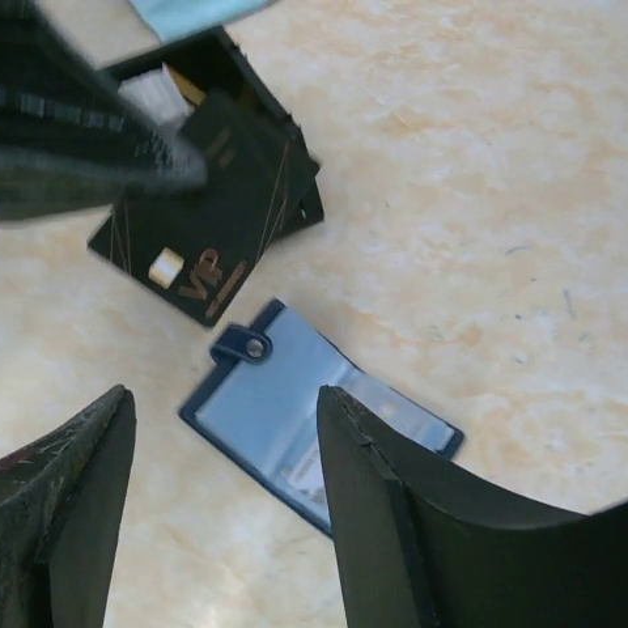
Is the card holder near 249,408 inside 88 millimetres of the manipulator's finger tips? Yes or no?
no

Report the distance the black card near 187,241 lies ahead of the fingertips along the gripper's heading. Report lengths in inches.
3.0 inches

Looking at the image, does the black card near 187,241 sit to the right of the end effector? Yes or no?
no

